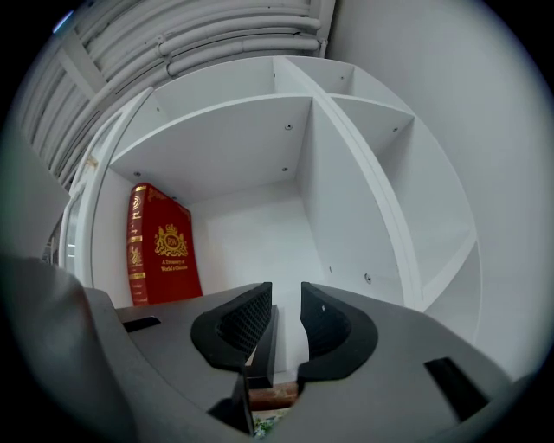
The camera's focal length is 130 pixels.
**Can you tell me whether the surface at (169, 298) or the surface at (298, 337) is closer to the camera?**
surface at (169, 298)

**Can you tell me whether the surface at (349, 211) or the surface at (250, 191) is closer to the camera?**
surface at (349, 211)

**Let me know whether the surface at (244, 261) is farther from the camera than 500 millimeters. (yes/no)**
No.

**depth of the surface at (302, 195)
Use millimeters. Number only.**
346

